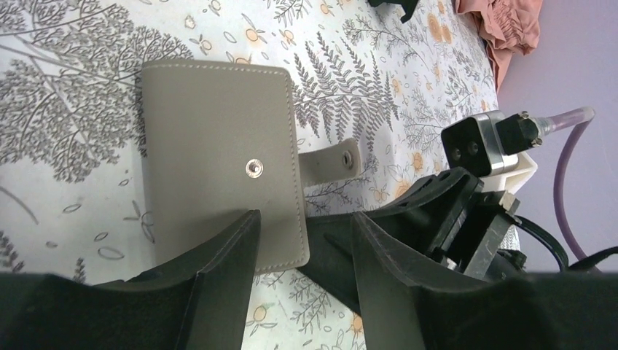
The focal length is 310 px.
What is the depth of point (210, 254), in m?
0.091
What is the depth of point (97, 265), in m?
0.126
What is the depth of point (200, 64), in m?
0.147
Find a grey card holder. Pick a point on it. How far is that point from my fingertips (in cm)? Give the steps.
Where the fingertips would meet: at (306, 217), depth ≈ 14.9 cm
Grey card holder: at (226, 163), depth ≈ 14.7 cm
Ahead = object depth − fingertip depth = 14.7 − 14.9 = -0.2 cm
Right of the fingertips ≈ -3.7 cm
Down from the fingertips ≈ -2.6 cm
Straight-line distance = √(ahead² + right² + down²) = √((-0.2)² + (-3.7)² + (-2.6)²) = 4.5 cm
